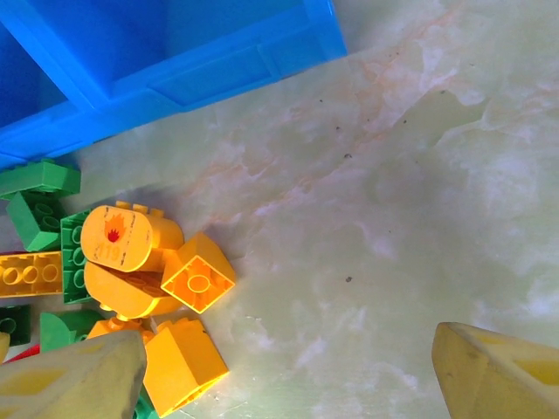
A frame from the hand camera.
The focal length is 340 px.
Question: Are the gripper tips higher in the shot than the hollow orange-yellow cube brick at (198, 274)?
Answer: No.

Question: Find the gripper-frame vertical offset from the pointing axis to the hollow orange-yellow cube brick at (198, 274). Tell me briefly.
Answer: The gripper should go 4.7 centimeters down.

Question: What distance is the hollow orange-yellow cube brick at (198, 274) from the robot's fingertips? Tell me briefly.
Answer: 12.0 centimeters away.

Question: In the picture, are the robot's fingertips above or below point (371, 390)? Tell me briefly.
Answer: The robot's fingertips appear above point (371, 390) in the picture.

